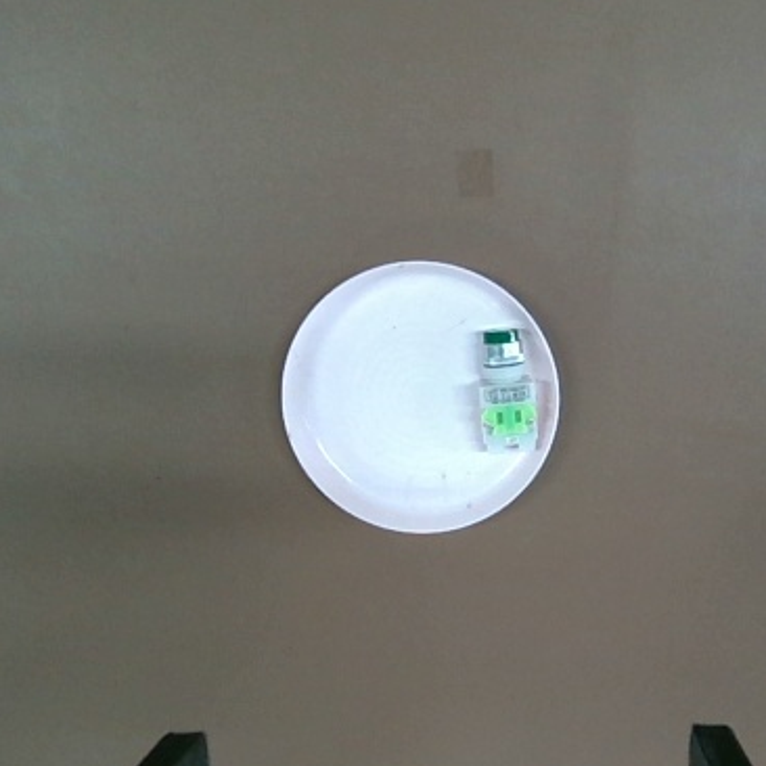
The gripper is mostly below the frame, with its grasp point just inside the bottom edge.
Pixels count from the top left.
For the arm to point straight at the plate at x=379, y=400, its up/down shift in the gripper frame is 5 cm up.
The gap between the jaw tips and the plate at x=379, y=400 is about 41 cm.
